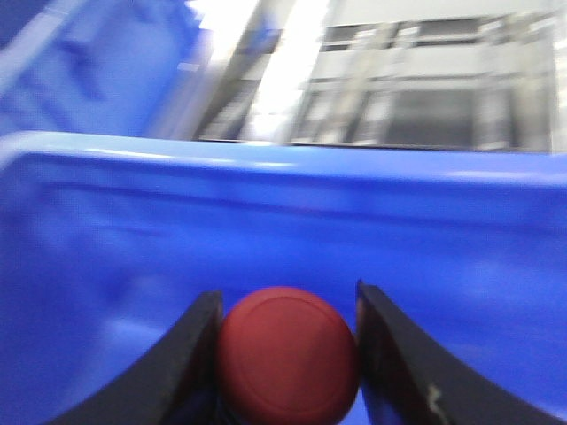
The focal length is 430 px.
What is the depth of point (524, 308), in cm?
23.4
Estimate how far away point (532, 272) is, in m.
0.202
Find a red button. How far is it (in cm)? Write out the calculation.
Location: (288, 365)
Opposite edges: (217, 355), (356, 355)
Apparent size = 356 − 217 = 139 px
True size ≈ 3.4 cm
Depth = focal length × true size / apparent size = 430 × 3.4 / 139 = 10.5 cm
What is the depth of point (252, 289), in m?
0.327
